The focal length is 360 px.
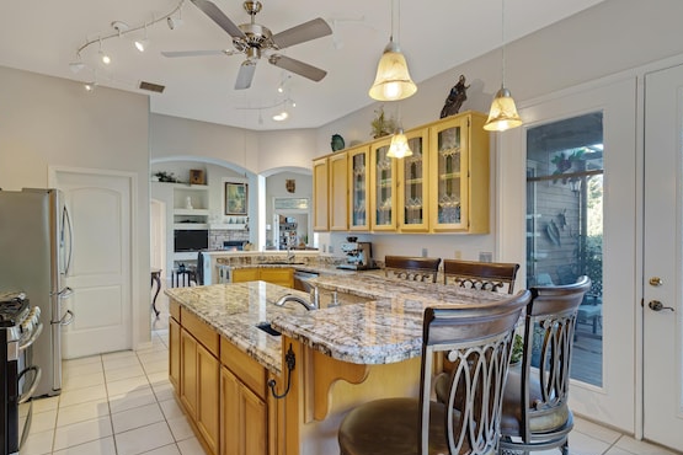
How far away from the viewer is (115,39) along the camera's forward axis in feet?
9.94

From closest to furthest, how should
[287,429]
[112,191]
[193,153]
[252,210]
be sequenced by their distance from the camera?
1. [287,429]
2. [112,191]
3. [193,153]
4. [252,210]

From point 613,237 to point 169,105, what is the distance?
479 centimetres

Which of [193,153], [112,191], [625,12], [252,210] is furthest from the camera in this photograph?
[252,210]

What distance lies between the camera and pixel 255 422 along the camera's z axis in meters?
1.46

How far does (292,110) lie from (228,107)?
825mm

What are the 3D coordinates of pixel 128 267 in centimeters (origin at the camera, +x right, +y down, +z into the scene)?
(-247, 46, 410)

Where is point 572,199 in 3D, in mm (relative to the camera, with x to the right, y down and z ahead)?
(1738, -206, 2841)

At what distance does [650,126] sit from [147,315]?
4893mm

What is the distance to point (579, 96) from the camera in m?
2.76

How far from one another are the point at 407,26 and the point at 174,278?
26.7ft

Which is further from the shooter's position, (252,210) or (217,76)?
(252,210)

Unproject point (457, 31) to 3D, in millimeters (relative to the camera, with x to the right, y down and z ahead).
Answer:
(918, -1568, 2990)

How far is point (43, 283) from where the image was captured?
2.83 meters

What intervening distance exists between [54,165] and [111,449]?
9.61 ft

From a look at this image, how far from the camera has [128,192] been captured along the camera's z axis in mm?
4098

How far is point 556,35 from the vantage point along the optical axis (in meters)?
2.89

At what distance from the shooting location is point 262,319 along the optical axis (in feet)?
6.51

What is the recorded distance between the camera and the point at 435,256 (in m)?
3.83

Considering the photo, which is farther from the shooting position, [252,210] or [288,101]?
[252,210]

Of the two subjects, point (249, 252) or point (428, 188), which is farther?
point (249, 252)

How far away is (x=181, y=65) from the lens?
11.4 ft

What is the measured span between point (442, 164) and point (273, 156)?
308cm
